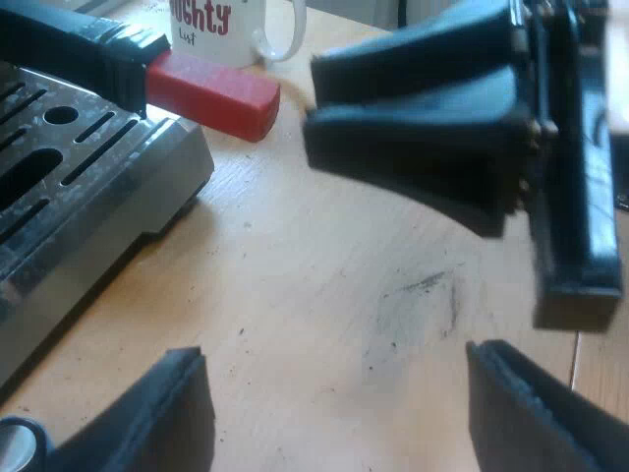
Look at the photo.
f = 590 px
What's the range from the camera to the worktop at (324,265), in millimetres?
367mm

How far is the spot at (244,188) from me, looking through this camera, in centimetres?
40.8cm

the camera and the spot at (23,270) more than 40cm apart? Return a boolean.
false

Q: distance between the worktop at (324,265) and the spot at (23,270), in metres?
0.167m

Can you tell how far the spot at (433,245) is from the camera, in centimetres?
39.2cm

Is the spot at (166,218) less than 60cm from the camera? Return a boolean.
true

